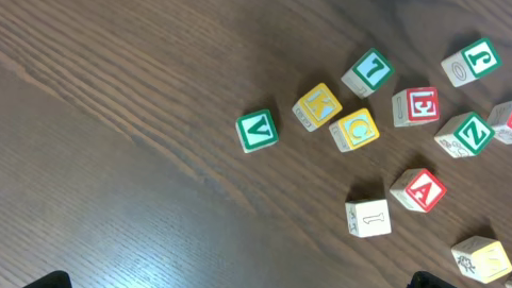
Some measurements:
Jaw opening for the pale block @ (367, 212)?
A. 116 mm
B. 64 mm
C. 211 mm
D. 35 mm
D
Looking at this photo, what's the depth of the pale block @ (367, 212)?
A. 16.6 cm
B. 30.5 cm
B
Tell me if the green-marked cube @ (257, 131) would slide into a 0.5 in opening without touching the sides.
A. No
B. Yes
A
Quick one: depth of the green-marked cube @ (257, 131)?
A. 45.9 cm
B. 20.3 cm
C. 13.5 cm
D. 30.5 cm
D
